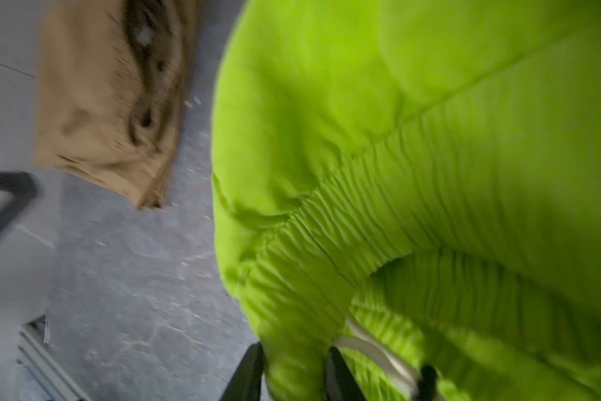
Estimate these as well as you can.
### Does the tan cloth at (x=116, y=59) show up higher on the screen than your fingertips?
Yes.

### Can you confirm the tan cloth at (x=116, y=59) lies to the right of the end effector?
No.

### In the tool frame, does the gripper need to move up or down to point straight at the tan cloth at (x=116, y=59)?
Up.

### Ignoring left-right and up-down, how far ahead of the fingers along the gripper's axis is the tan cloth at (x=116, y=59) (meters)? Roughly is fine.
0.26m.

